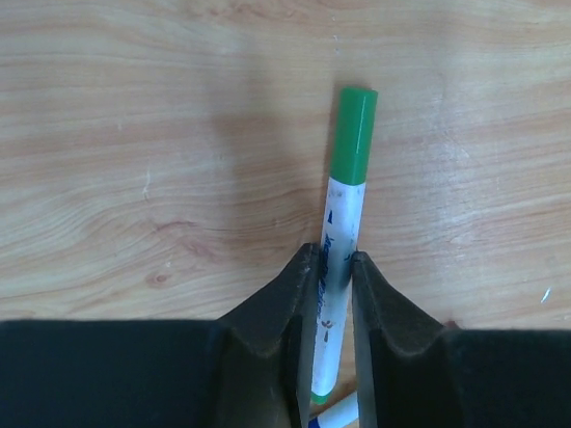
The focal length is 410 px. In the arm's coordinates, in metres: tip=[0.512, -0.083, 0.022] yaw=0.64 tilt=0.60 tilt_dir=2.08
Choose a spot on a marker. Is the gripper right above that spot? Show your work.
Marker: pixel (345, 197)
Where the gripper would land: (334, 254)
Error right in the image ~ 0.003 m
Error up in the image ~ 0.024 m
Image right, in the arm's axes = (cos(yaw), sin(yaw)) = (cos(0.64), sin(0.64)) = (0.802, 0.597)
Image up, in the arm's axes = (-sin(yaw), cos(yaw)) = (-0.597, 0.802)
Move = error right * image right + error up * image up = 0.003 * (0.802, 0.597) + 0.024 * (-0.597, 0.802) = (-0.012, 0.021) m
Target = tip + move = (0.512, -0.083) + (-0.012, 0.021) = (0.500, -0.062) m
Distance to move = sqrt((-0.012)**2 + 0.021**2) = 0.024 m
Lined up (within 0.02 m)? 0.024 >= 0.02, so no
